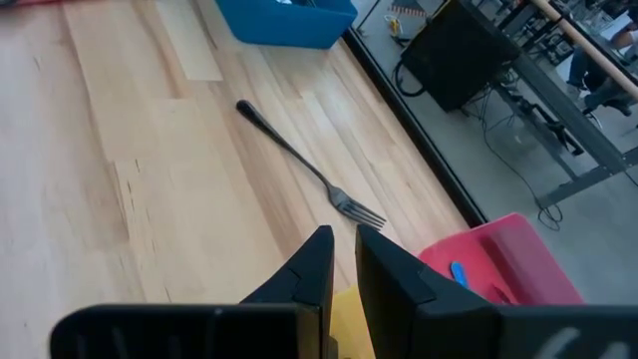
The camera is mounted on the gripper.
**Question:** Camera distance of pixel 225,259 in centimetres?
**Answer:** 26.4 centimetres

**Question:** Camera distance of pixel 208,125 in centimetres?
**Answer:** 32.9 centimetres

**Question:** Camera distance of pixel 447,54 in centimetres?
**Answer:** 222.2 centimetres

